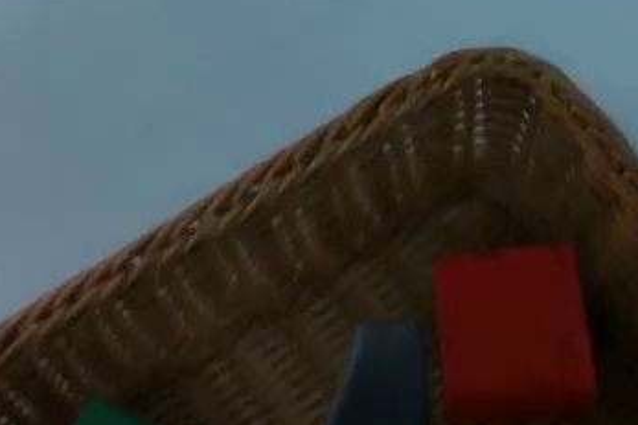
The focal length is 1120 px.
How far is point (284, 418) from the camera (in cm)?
41.9
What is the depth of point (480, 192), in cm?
45.7
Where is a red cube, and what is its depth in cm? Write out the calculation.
Pixel: (513, 330)
Opposite edges: (507, 250), (522, 420)
Apparent size = sqrt((522 - 507)**2 + (420 - 250)**2) = 171 px
Physical size ~ 6.1 cm
Depth = focal length * physical size / apparent size = 1120 * 6.1 / 171 = 40.0 cm
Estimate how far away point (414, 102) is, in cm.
41.8
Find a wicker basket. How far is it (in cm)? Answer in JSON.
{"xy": [216, 326], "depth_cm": 43.0}
